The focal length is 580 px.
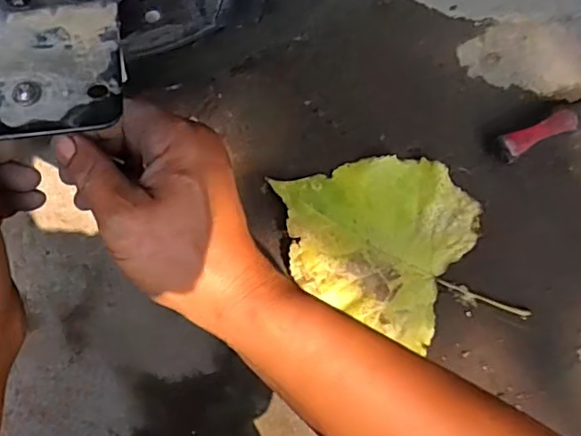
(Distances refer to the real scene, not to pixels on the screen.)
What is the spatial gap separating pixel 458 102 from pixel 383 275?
189mm

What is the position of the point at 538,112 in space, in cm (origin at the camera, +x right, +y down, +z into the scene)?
(22.9, -10.1, 59.9)

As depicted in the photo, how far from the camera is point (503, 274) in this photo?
0.593 metres

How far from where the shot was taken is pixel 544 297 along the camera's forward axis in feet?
1.933

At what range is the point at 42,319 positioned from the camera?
517 mm

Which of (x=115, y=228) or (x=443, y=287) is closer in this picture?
(x=115, y=228)

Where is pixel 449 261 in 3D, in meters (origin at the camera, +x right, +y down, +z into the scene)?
(0.142, 0.040, 0.576)

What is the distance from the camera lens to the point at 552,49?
63.7 centimetres

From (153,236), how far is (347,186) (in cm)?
32.6

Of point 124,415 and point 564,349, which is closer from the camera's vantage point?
point 124,415

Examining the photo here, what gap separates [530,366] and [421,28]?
34.1cm

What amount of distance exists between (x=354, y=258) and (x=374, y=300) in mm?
43

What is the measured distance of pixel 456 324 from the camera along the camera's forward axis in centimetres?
57.4

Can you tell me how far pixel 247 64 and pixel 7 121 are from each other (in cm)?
41.8

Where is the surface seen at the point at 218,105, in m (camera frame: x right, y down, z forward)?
(-0.074, -0.112, 0.573)

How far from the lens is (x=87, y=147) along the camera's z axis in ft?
0.939

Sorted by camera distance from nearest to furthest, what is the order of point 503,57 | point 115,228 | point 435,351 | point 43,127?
point 43,127 < point 115,228 < point 435,351 < point 503,57

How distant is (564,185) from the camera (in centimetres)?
60.8

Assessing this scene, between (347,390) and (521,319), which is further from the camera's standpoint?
(521,319)

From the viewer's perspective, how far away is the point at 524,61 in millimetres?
627

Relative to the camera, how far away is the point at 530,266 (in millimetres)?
591

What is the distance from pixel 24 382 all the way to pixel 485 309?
1.408ft

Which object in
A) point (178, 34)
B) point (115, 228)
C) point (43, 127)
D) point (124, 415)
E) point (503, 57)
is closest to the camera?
point (43, 127)
